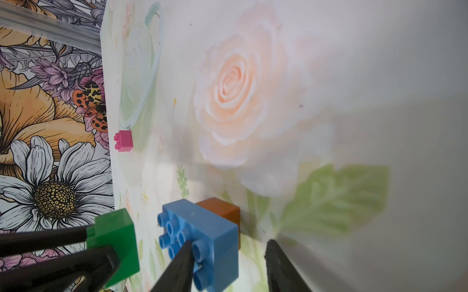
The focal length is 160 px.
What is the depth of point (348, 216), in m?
0.074
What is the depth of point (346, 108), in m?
0.072
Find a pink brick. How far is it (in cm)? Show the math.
Position in the image: (123, 141)
Endpoints: (122, 130), (124, 151)
Size in the image = sqrt((124 - 122)^2 + (151 - 130)^2) = 21 px
Real size: about 3.7 cm
Depth = focal length * real size / size in the image = 160 * 3.7 / 21 = 28.2 cm
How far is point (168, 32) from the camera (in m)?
0.184
